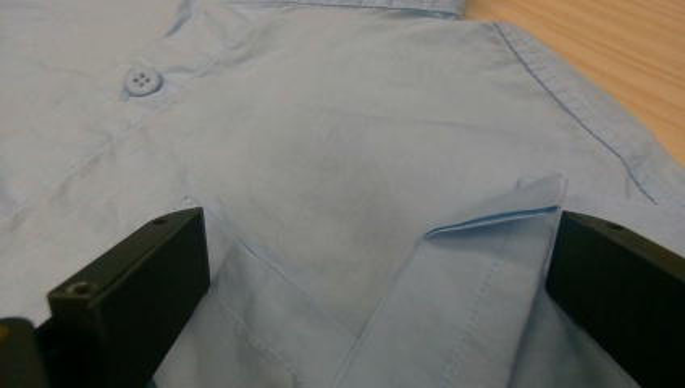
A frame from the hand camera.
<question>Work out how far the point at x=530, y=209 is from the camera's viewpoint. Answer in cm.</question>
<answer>8.9 centimetres</answer>
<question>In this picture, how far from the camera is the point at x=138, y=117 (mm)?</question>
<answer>105 millimetres</answer>
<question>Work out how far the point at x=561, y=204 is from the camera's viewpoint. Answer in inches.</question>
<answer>3.5 inches</answer>
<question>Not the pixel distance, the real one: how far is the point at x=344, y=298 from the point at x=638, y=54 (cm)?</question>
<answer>14.6 centimetres</answer>
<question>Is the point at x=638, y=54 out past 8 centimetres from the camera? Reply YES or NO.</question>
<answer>YES</answer>
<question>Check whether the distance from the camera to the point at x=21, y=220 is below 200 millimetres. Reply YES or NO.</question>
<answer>YES</answer>
